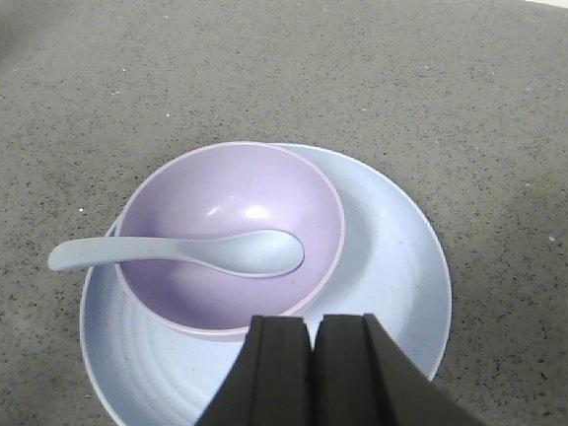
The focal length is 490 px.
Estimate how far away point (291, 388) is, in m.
0.088
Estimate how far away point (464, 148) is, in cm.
39.9
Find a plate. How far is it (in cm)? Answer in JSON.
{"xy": [156, 377], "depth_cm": 28.6}
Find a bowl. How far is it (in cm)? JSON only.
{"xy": [224, 189], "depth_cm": 34.0}
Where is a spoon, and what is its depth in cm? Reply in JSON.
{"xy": [260, 253], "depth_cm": 33.4}
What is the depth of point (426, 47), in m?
0.475
